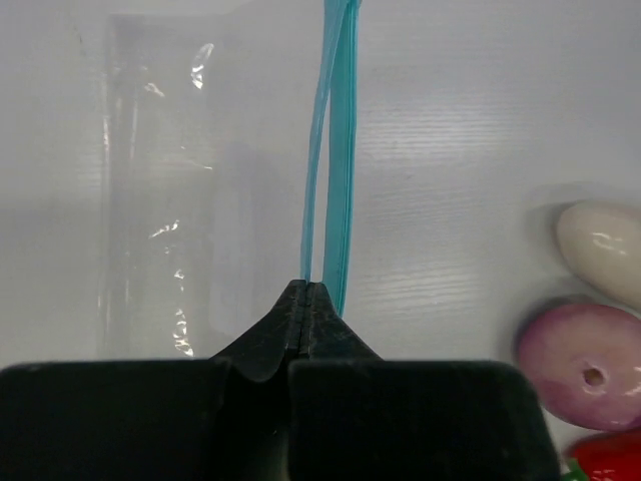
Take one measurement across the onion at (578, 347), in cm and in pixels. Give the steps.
Real size ~ 7.4 cm
Endpoints: (578, 304), (578, 425)
Size in the image = 425 - 304 = 121 px
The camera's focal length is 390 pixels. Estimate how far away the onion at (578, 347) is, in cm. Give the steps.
Depth = focal length * real size / size in the image = 390 * 7.4 / 121 = 23.9 cm
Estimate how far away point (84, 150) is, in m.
0.24
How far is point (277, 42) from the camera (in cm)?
23.5
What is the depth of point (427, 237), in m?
0.26
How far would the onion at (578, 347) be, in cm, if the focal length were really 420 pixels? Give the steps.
Depth = focal length * real size / size in the image = 420 * 7.4 / 121 = 25.7 cm
